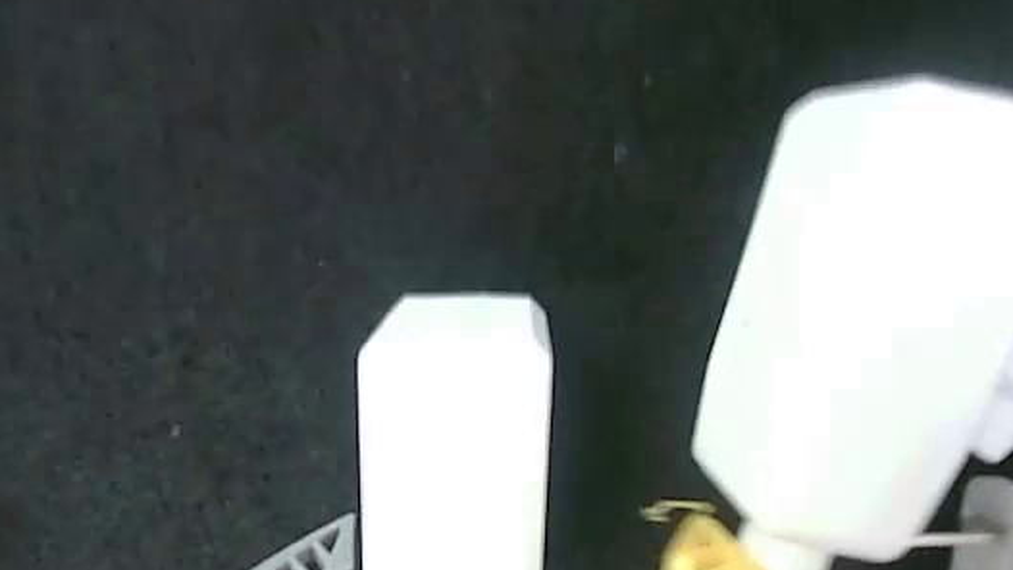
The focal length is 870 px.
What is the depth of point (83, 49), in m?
0.115
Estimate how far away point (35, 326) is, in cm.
12.6
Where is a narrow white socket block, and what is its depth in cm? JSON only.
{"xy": [449, 499], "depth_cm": 9.9}
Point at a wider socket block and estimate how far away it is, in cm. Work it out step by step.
Position in the image: (873, 343)
Edge pixels: (843, 555), (931, 82)
Apparent span = √((931 − 843)² + (555 − 82)²) = 481 px
Physical span ≈ 5.1 cm
Depth = focal length × physical span ÷ apparent span = 870 × 5.1 ÷ 481 = 9.2 cm
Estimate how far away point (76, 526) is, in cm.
13.4
